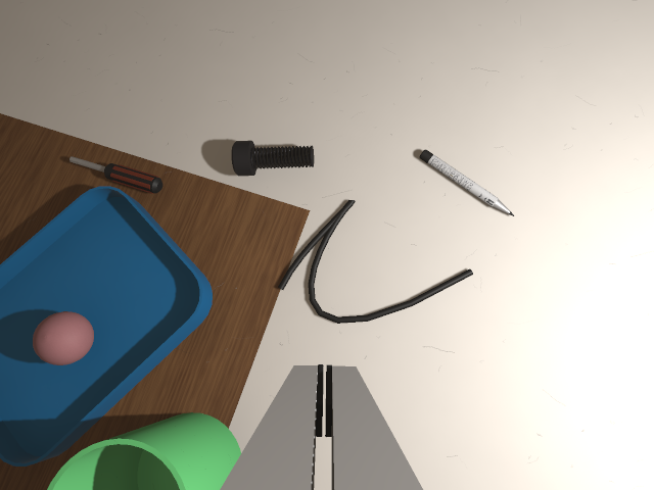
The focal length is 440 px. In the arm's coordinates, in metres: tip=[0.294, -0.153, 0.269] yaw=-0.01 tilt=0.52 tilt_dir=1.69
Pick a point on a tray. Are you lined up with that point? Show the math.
Tray: pixel (119, 304)
Where the gripper would land: (346, 362)
Offset right in the picture ≈ -0.198 m
Offset up in the picture ≈ 0.045 m
Picture right, in the arm's axes = (cos(yaw), sin(yaw)) = (cos(-0.01), sin(-0.01)) = (1.000, -0.010)
Picture up, in the arm's axes = (-sin(yaw), cos(yaw)) = (0.010, 1.000)
Move = offset right × picture right + offset up × picture up = -0.198 × (1.000, -0.010) + 0.045 × (0.010, 1.000) = (-0.198, 0.047) m
Target = tip + move = (0.294, -0.153) + (-0.198, 0.047) = (0.096, -0.106) m
Length of the move = √((-0.198)² + 0.047²) = 0.204 m
Lined up (within 0.02 m)? 0.204 ≥ 0.02, so no
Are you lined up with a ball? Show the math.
Ball: pixel (62, 338)
Where the gripper would land: (346, 362)
Offset right in the picture ≈ -0.217 m
Offset up in the picture ≈ 0.015 m
Picture right, in the arm's axes = (cos(yaw), sin(yaw)) = (cos(-0.01), sin(-0.01)) = (1.000, -0.010)
Picture up, in the arm's axes = (-sin(yaw), cos(yaw)) = (0.010, 1.000)
Move = offset right × picture right + offset up × picture up = -0.217 × (1.000, -0.010) + 0.015 × (0.010, 1.000) = (-0.217, 0.017) m
Target = tip + move = (0.294, -0.153) + (-0.217, 0.017) = (0.077, -0.136) m
Length of the move = √((-0.217)² + 0.017²) = 0.218 m
Lined up (within 0.02 m)? 0.218 ≥ 0.02, so no
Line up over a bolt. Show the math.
Bolt: pixel (268, 157)
Where the gripper would land: (346, 362)
Offset right in the picture ≈ -0.069 m
Offset up in the picture ≈ 0.173 m
Picture right, in the arm's axes = (cos(yaw), sin(yaw)) = (cos(-0.01), sin(-0.01)) = (1.000, -0.010)
Picture up, in the arm's axes = (-sin(yaw), cos(yaw)) = (0.010, 1.000)
Move = offset right × picture right + offset up × picture up = -0.069 × (1.000, -0.010) + 0.173 × (0.010, 1.000) = (-0.067, 0.174) m
Target = tip + move = (0.294, -0.153) + (-0.067, 0.174) = (0.227, 0.021) m
Length of the move = √((-0.067)² + 0.174²) = 0.186 m
Lined up already (within 0.02 m)? 0.186 ≥ 0.02, so no
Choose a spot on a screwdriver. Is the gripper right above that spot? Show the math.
Screwdriver: pixel (126, 176)
Where the gripper would land: (346, 362)
Offset right in the picture ≈ -0.201 m
Offset up in the picture ≈ 0.160 m
Picture right, in the arm's axes = (cos(yaw), sin(yaw)) = (cos(-0.01), sin(-0.01)) = (1.000, -0.010)
Picture up, in the arm's axes = (-sin(yaw), cos(yaw)) = (0.010, 1.000)
Move = offset right × picture right + offset up × picture up = -0.201 × (1.000, -0.010) + 0.160 × (0.010, 1.000) = (-0.199, 0.162) m
Target = tip + move = (0.294, -0.153) + (-0.199, 0.162) = (0.095, 0.009) m
Length of the move = √((-0.199)² + 0.162²) = 0.257 m
Lined up (within 0.02 m)? 0.257 ≥ 0.02, so no
